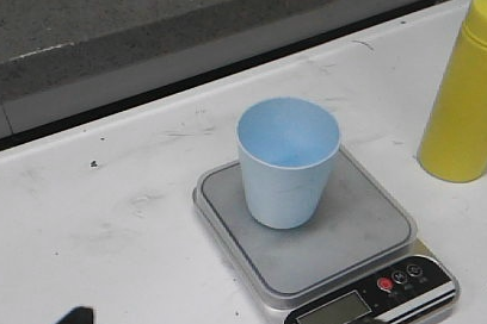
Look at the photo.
how wide the cup is?
A: 4.5 inches
B: 1.4 inches
C: 8.1 inches
D: 2.5 inches
D: 2.5 inches
How far into the scene is the cup, counting from the camera?
A: 17.9 inches
B: 31.9 inches
A: 17.9 inches
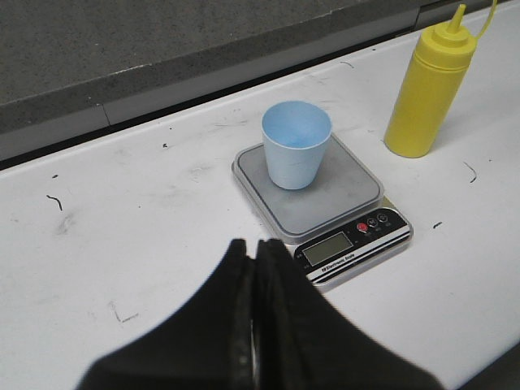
How far into the scene is the bottle, counting from the camera?
A: 8.4 inches
B: 16.9 inches
B: 16.9 inches
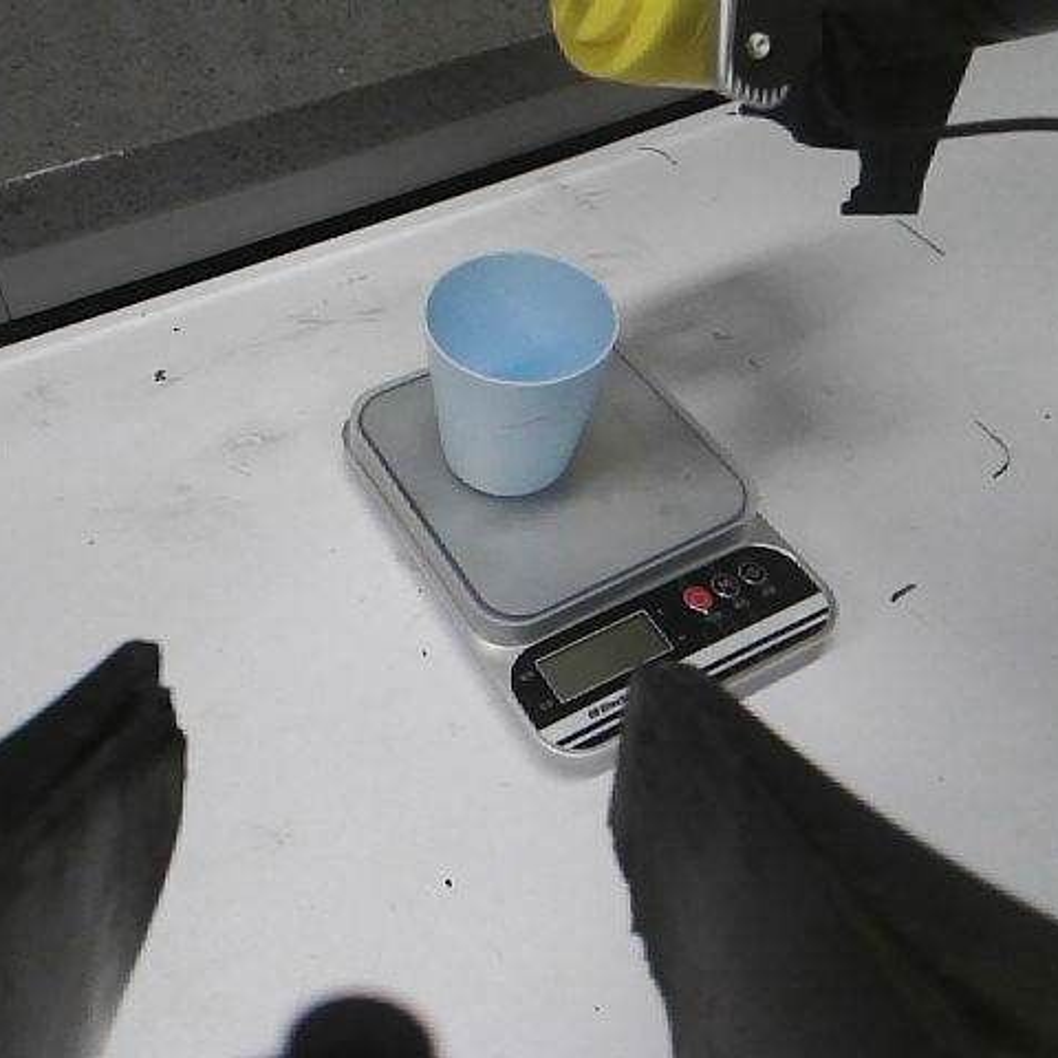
How far into the scene is the cup, counting from the camera?
A: 12.4 inches
B: 6.1 inches
C: 17.8 inches
D: 8.7 inches
C: 17.8 inches
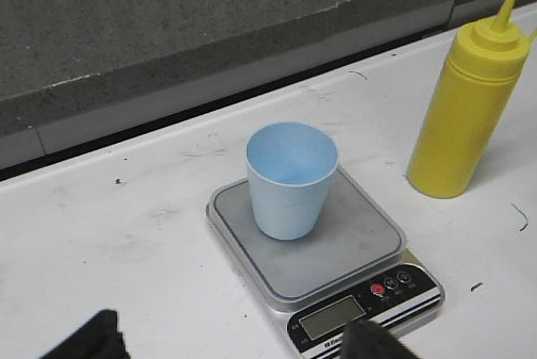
How far into the scene is the cup, counting from the camera?
A: 27.4 inches
B: 42.1 inches
C: 17.9 inches
D: 11.6 inches
C: 17.9 inches
